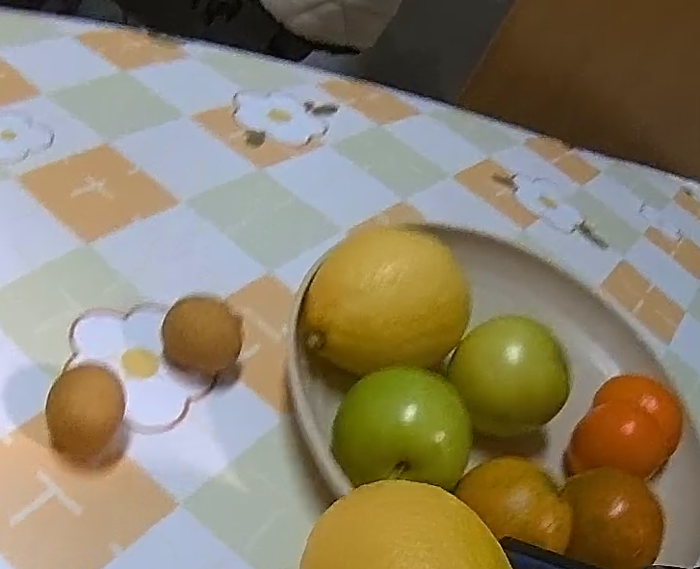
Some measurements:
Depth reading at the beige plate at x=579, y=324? Around 34.7 cm
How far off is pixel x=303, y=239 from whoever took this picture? Around 33.8 cm
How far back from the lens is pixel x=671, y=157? Around 66.5 cm
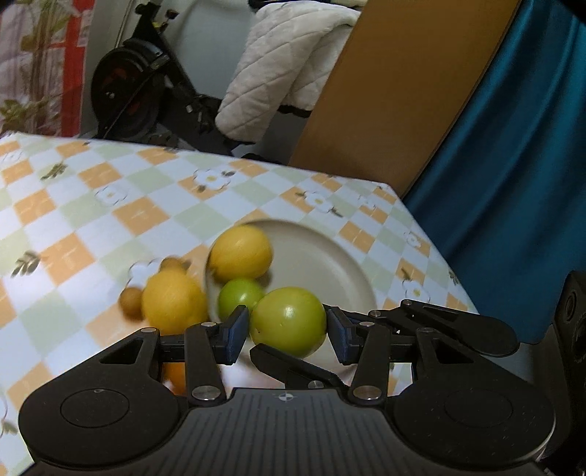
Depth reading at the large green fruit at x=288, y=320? Around 14.8 cm
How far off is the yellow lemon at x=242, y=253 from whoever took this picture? Around 25.3 cm
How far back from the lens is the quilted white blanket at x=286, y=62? Around 62.2 cm
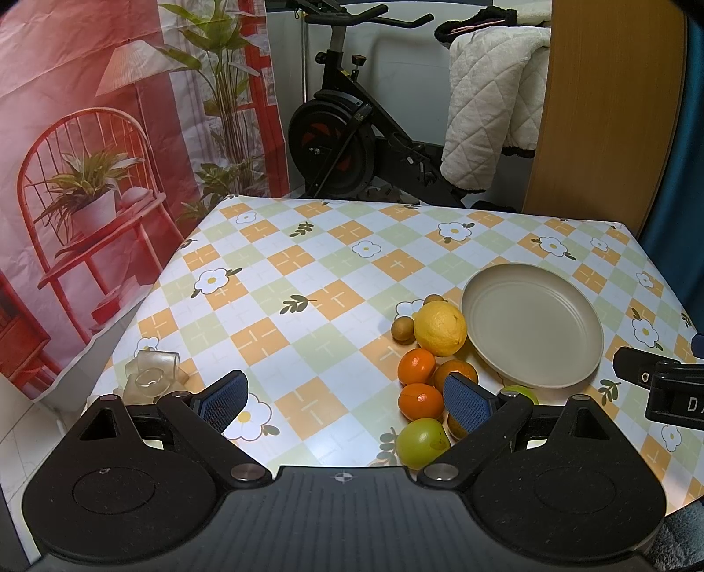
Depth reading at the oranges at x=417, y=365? Around 31.3 cm
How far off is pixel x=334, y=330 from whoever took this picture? Around 38.9 cm
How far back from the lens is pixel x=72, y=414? Around 73.6 cm
